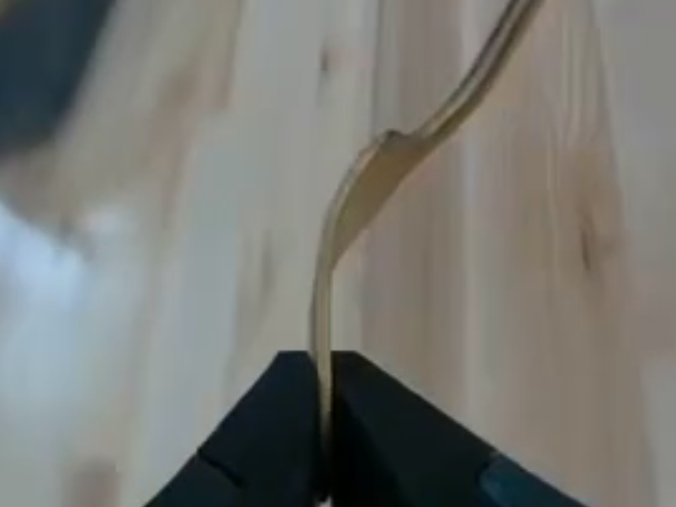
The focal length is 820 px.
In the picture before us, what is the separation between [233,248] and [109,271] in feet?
0.24

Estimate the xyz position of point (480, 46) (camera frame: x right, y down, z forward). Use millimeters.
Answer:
(45, -67, 272)

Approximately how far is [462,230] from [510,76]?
54 millimetres

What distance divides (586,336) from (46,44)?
1.111 feet

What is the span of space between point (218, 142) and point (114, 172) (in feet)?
0.23

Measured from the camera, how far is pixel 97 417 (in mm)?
303

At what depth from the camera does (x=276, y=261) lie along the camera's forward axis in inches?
11.17

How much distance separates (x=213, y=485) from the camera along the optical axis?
6.8 cm

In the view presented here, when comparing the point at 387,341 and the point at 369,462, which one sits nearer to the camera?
the point at 369,462

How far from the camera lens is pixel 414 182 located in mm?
262

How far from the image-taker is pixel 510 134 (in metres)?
0.25

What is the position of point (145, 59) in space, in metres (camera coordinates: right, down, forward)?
(-0.101, -0.101, 0.416)

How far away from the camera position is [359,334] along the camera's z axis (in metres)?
0.25

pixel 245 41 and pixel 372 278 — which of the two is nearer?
pixel 372 278

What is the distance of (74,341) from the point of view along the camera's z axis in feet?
1.10

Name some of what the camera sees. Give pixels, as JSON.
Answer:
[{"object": "gold fork", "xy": [379, 175]}]

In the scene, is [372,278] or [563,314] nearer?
[563,314]

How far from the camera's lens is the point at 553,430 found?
19.9 centimetres
